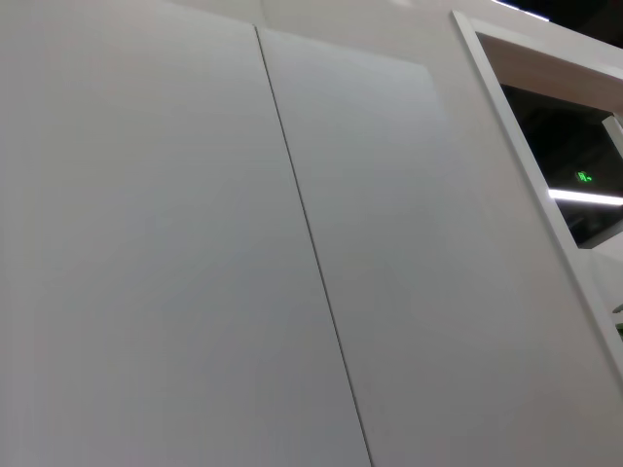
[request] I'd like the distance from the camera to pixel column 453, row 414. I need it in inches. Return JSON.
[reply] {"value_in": 31.5}
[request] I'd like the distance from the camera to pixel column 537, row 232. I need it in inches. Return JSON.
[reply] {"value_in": 45.5}
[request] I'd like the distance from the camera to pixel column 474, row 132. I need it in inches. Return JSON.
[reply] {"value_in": 47.3}
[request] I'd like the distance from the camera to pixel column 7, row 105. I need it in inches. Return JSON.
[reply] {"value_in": 25.7}
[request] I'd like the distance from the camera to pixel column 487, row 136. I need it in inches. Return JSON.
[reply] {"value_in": 48.2}
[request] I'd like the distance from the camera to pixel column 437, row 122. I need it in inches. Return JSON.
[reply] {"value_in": 44.9}
